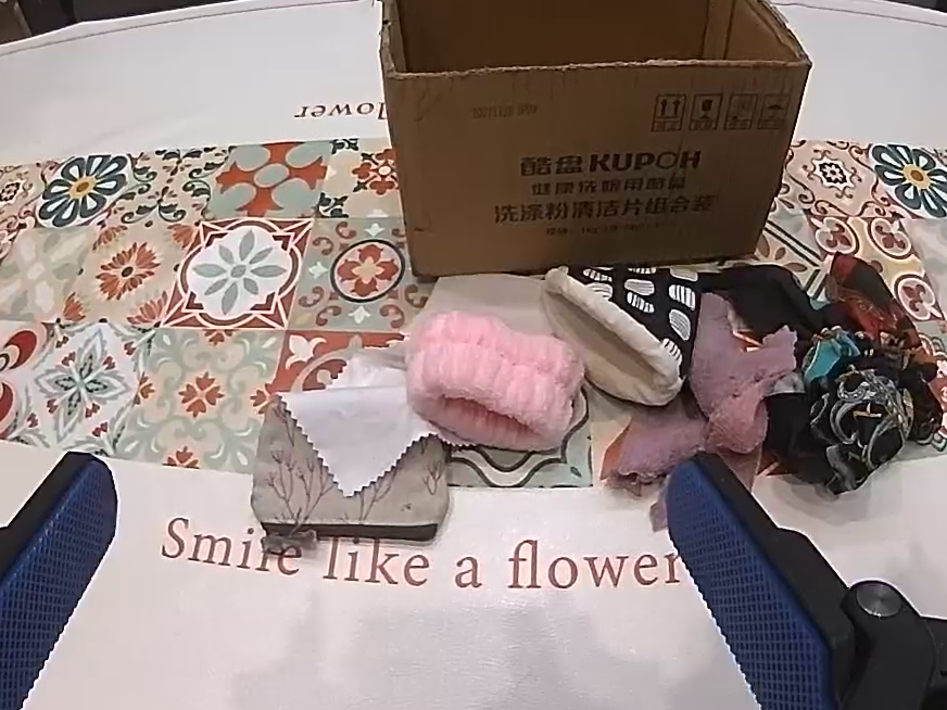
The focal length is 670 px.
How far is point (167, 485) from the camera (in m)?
0.358
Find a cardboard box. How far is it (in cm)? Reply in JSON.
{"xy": [589, 111], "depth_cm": 32.4}
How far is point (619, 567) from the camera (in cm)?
29.6
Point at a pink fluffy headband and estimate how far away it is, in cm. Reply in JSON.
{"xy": [497, 385], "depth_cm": 31.7}
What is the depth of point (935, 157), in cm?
44.6
